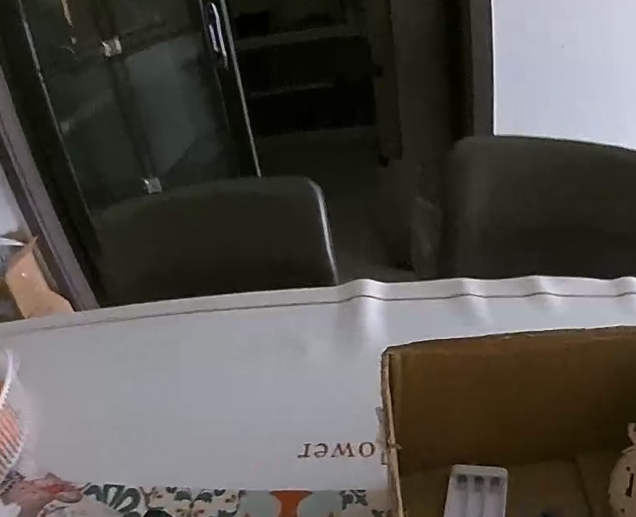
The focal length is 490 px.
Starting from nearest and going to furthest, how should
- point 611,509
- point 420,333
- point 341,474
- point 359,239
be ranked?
point 611,509
point 341,474
point 420,333
point 359,239

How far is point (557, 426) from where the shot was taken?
334 millimetres

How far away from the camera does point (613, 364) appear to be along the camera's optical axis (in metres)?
0.30

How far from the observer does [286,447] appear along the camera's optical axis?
0.43 metres

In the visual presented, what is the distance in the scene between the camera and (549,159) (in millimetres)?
713

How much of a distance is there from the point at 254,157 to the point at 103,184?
57.6cm

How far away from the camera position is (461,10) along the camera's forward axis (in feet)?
3.93

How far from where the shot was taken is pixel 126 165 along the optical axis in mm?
1630

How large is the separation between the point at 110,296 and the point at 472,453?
0.61 metres

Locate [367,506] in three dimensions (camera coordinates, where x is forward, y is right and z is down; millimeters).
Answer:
(369, 40, 203)

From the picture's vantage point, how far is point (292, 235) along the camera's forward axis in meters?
0.68

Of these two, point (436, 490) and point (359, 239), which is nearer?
point (436, 490)

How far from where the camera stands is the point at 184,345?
1.934ft

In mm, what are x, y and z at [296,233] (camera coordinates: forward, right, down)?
(673, -29, -34)

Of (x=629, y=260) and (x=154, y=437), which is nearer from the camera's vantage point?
(x=154, y=437)

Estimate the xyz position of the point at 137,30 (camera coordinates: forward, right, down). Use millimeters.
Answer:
(1362, -557, -743)

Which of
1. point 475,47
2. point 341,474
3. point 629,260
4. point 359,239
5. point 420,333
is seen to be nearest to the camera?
point 341,474

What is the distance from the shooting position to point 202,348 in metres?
0.58

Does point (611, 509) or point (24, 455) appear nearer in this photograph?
point (611, 509)

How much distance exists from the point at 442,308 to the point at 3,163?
1.61m

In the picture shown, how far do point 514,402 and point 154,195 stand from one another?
60.2cm

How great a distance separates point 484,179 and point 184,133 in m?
1.11

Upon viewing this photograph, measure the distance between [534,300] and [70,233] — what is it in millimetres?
1717
